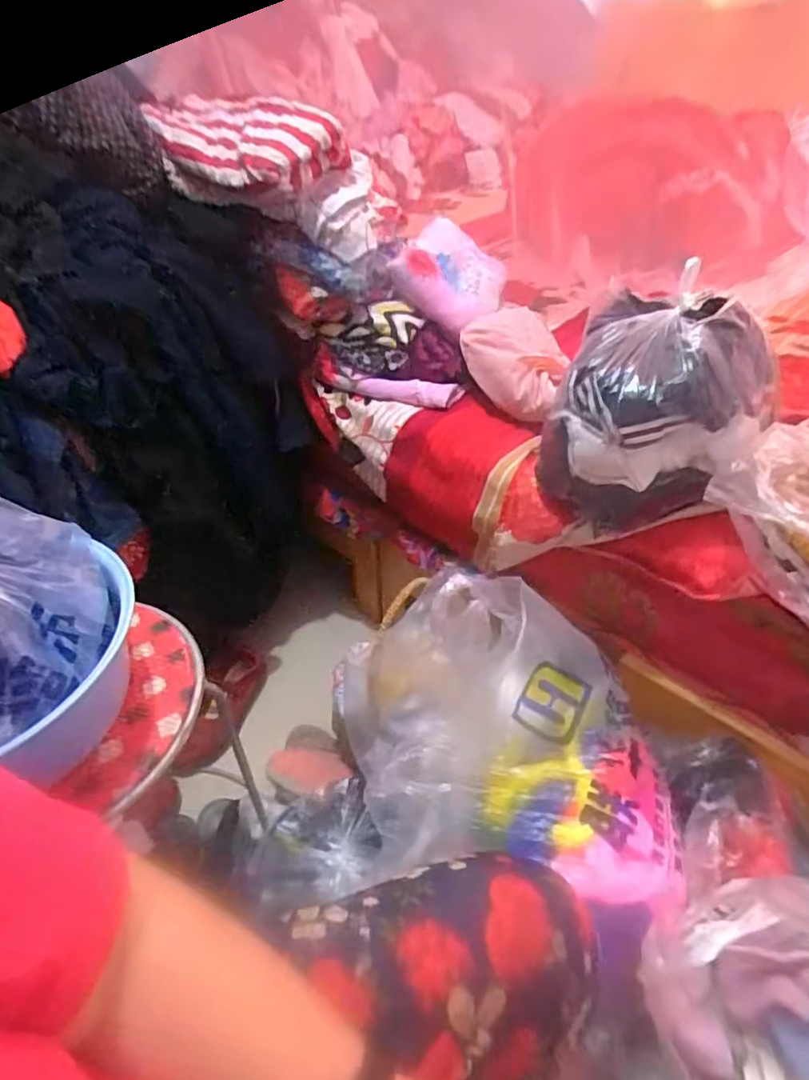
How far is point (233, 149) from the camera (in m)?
0.819
